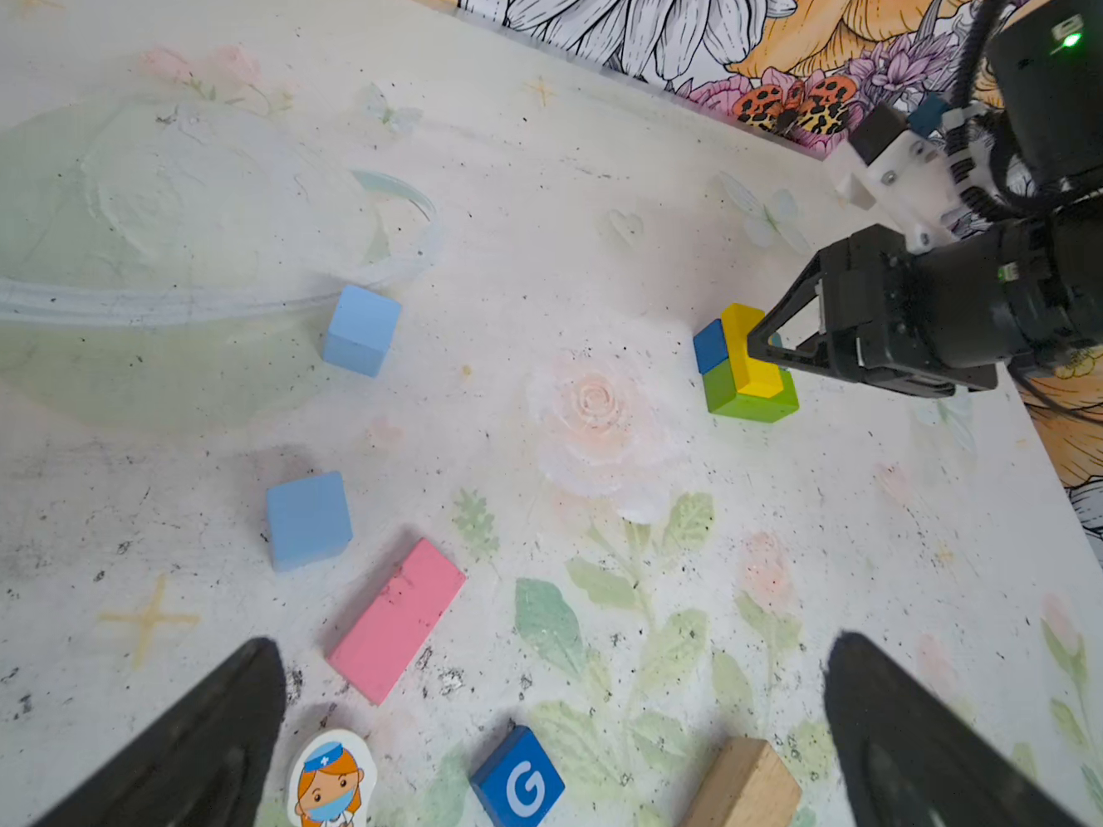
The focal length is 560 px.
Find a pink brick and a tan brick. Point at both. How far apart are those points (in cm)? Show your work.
Pink brick: at (396, 620), depth ~ 24.7 cm
Tan brick: at (736, 805), depth ~ 26.5 cm
Gap in the image plane ~ 18.0 cm
Depth gap = 26.5 - 24.7 = 1.8 cm
Straight-line distance = sqrt(gap in the image plane**2 + depth gap**2) = sqrt(18.0**2 + 1.8**2) = 18.1 cm
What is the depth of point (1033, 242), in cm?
23.2
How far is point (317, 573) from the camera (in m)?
0.255
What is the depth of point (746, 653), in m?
0.335
